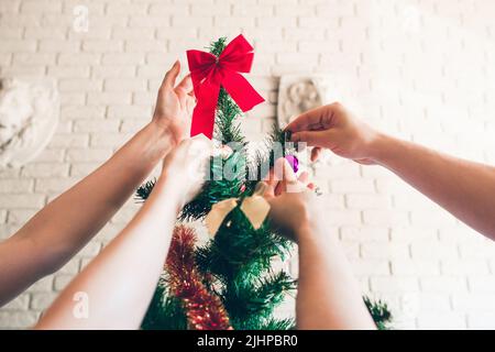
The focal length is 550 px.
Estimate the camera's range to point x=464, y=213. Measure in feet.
3.9 feet
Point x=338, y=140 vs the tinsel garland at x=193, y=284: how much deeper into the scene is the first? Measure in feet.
0.6 feet
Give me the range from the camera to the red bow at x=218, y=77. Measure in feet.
4.2 feet
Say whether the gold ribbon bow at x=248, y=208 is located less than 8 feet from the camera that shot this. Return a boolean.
True
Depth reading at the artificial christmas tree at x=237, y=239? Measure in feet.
3.7 feet
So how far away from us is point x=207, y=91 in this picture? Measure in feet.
4.1 feet
